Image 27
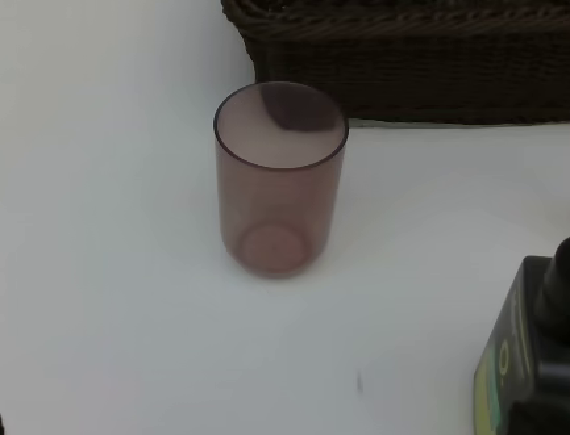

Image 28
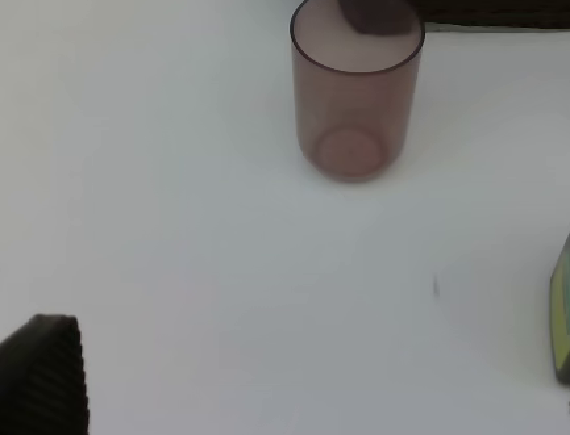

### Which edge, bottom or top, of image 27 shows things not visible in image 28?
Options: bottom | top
top

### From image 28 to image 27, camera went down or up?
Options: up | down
up

